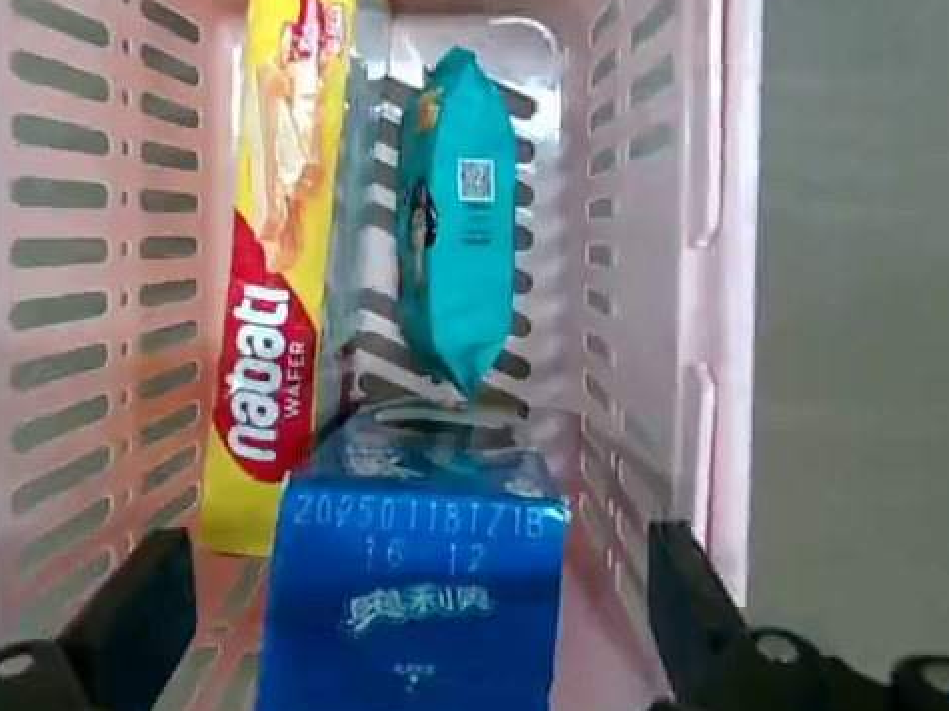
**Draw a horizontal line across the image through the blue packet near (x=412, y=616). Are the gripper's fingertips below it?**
no

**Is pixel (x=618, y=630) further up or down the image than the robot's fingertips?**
down

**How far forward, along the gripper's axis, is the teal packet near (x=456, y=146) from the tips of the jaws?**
about 12.9 centimetres

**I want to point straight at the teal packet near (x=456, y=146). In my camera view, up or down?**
up

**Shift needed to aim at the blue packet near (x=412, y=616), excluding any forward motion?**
left by 0.3 centimetres / down by 1.6 centimetres

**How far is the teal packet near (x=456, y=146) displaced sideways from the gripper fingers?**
right by 0.3 centimetres

